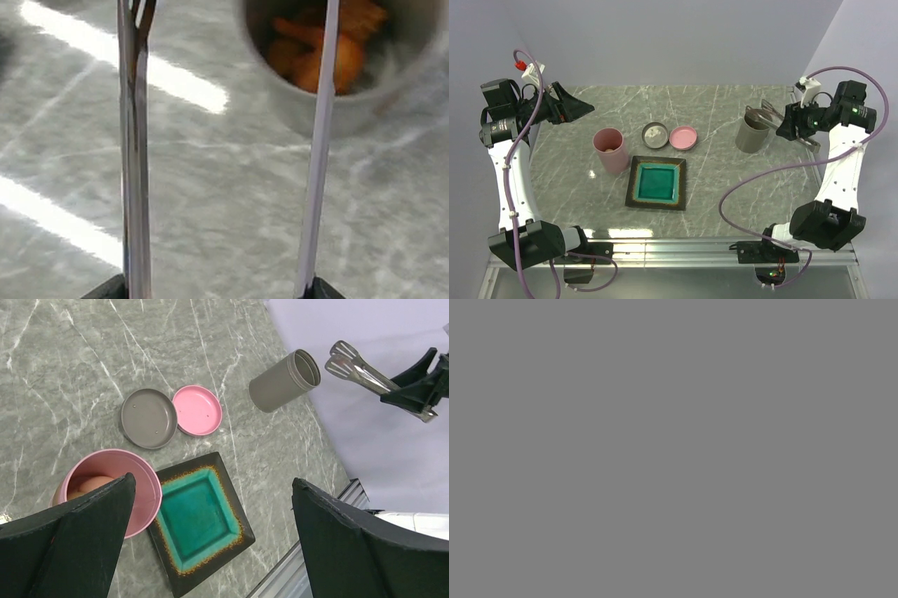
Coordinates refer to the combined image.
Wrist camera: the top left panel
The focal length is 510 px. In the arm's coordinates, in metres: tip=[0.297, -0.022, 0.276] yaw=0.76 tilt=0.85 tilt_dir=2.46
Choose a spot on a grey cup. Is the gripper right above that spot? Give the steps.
Grey cup: at (342, 21)
Spot straight below the gripper: (281, 236)
Error right in the picture ~ 0.045 m
Error up in the picture ~ 0.150 m
Picture right, in the arm's axes = (cos(yaw), sin(yaw)) = (cos(0.76), sin(0.76)) = (0.725, 0.689)
Picture up, in the arm's axes = (-sin(yaw), cos(yaw)) = (-0.689, 0.725)
Move = error right * picture right + error up * picture up = 0.045 * (0.725, 0.689) + 0.150 * (-0.689, 0.725) = (-0.071, 0.140) m
Goal = tip + move = (0.297, -0.022) + (-0.071, 0.140) = (0.226, 0.118) m
Length of the move = sqrt((-0.071)**2 + 0.140**2) = 0.157 m
Lined up (within 0.02 m)? 0.157 >= 0.02, so no
